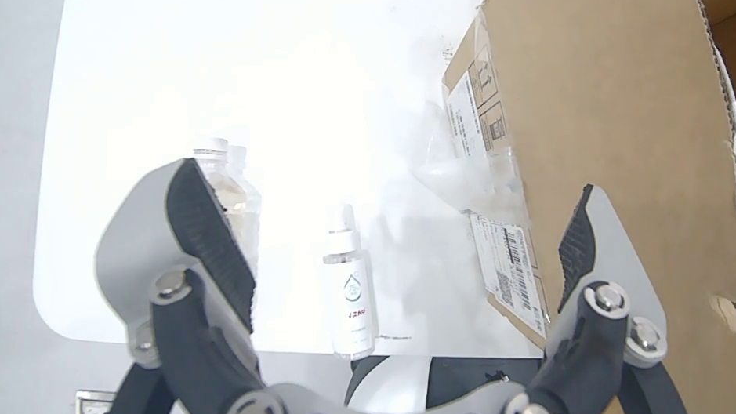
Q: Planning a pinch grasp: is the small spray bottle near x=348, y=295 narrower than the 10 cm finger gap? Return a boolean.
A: true
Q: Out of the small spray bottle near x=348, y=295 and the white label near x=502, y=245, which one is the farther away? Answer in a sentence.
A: Looking at the small spray bottle near x=348, y=295 and the white label near x=502, y=245, the one further back is the small spray bottle.
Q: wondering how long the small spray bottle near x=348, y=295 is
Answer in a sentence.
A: The maximum extent of the small spray bottle near x=348, y=295 is roughly 14.0 cm.
